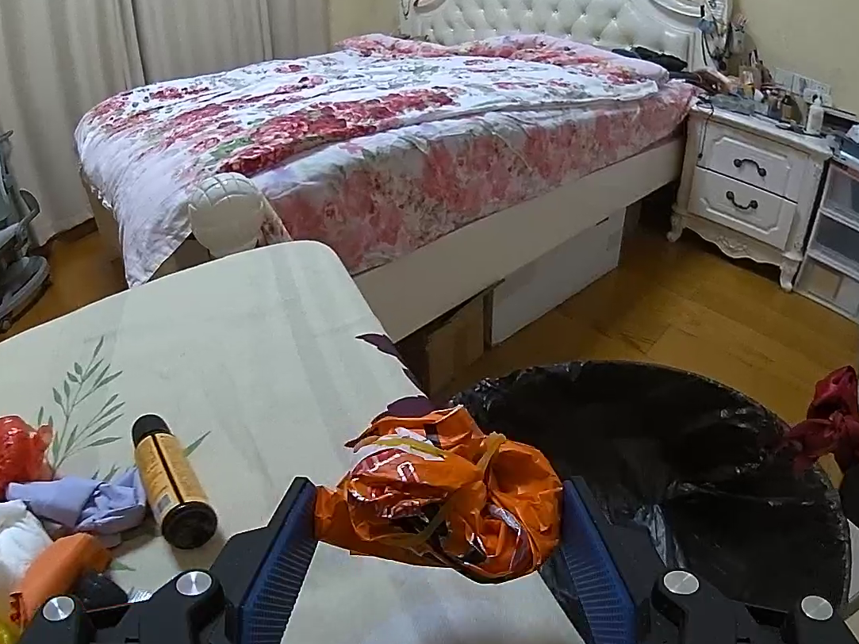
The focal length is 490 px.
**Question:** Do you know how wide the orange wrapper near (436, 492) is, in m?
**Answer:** roughly 0.047 metres

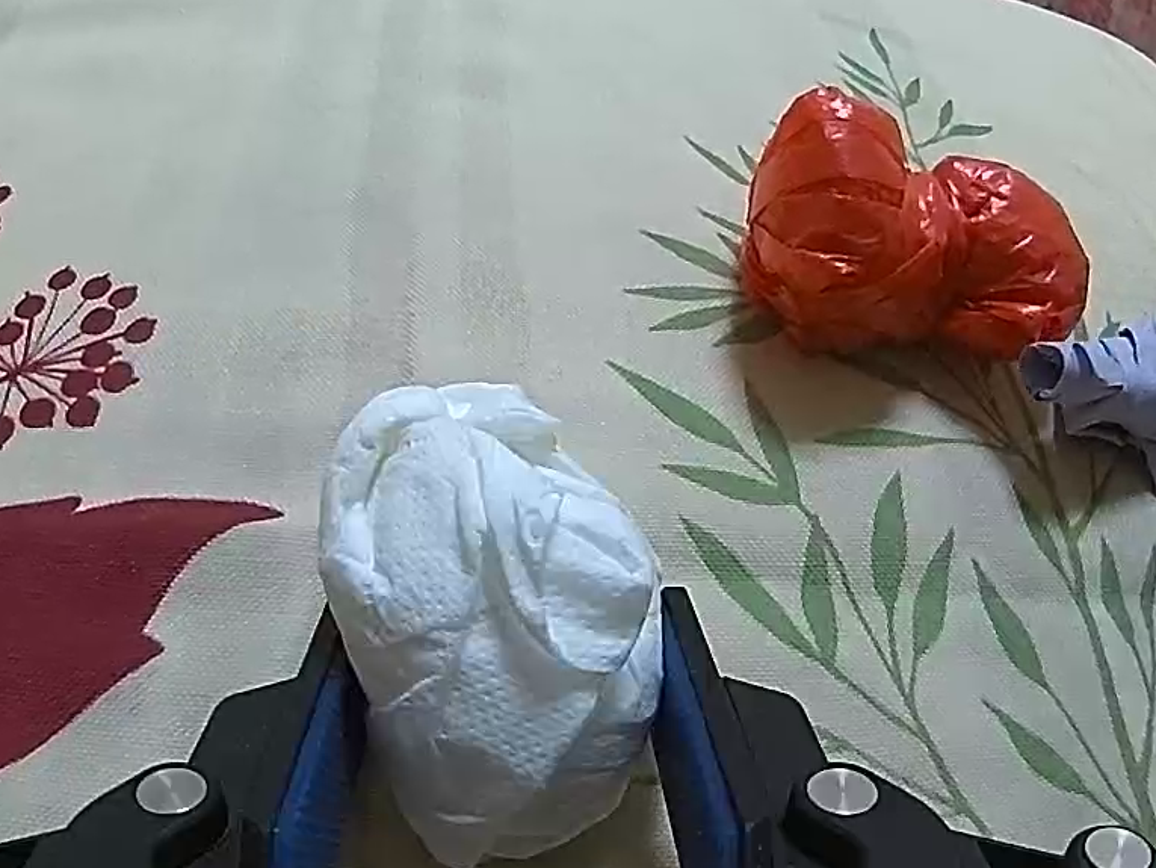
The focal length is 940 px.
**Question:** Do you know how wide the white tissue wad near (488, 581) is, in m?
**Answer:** roughly 0.033 metres

